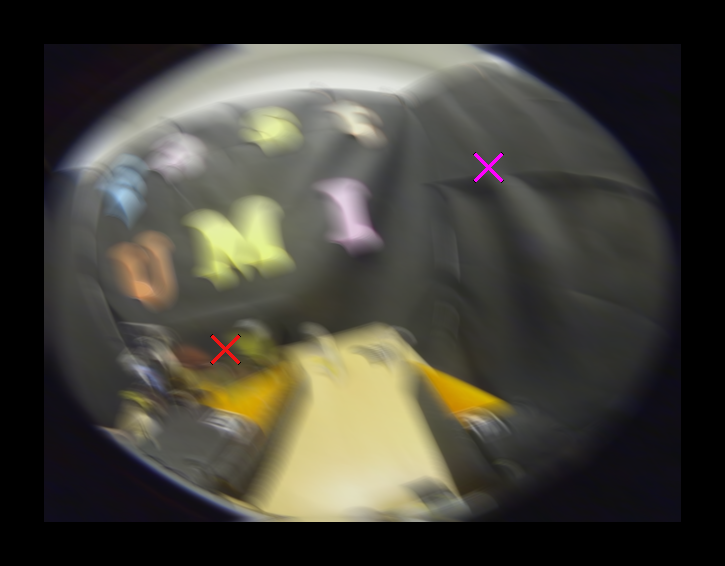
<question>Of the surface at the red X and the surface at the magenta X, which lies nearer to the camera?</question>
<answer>surface at the red X</answer>
